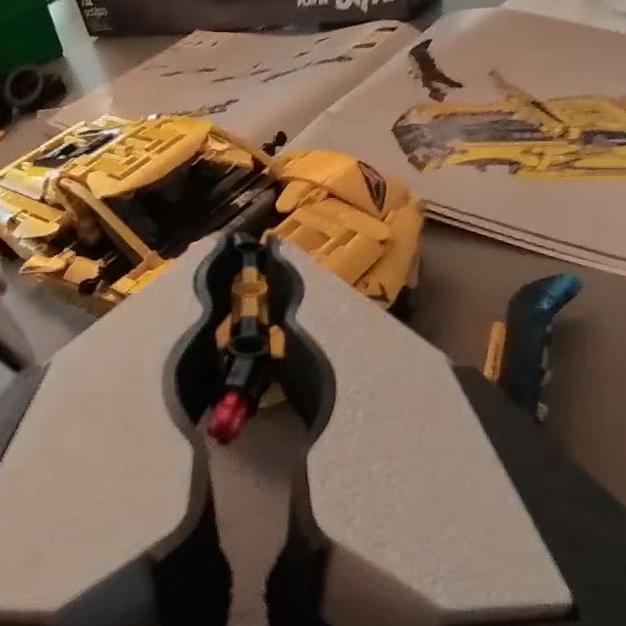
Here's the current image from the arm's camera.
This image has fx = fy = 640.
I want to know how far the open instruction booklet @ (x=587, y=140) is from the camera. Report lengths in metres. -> About 0.346 metres.
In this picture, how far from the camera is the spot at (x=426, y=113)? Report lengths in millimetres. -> About 388 millimetres.
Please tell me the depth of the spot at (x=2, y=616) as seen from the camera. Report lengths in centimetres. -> About 6.1 centimetres.
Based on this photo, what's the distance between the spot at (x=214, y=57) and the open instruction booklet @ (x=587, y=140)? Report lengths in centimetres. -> About 34.4 centimetres.
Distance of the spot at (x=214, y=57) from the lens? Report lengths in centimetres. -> About 56.1 centimetres.
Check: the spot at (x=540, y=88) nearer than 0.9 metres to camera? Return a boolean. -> True
